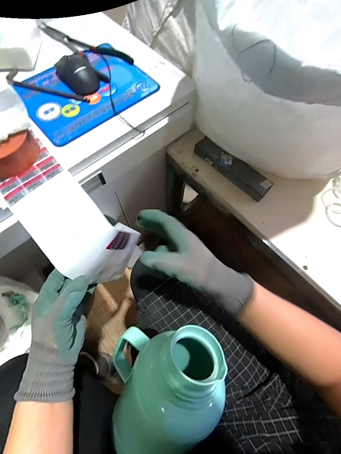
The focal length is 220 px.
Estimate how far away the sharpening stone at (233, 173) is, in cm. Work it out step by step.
Edges: (198, 142), (266, 193)
Physical size across the line of sight ≈ 20.4 cm
Size in the image = √((266 - 198)² + (193 - 142)²) = 85 px
Distance from the camera = focal length · physical size / size in the image = 220 · 20.4 / 85 = 52.8 cm
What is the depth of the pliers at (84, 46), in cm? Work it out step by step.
Edges: (40, 28), (133, 63)
Physical size across the line of sight ≈ 23.7 cm
Size in the image = √((133 - 40)² + (63 - 28)²) = 99 px
Distance from the camera = focal length · physical size / size in the image = 220 · 23.7 / 99 = 52.7 cm
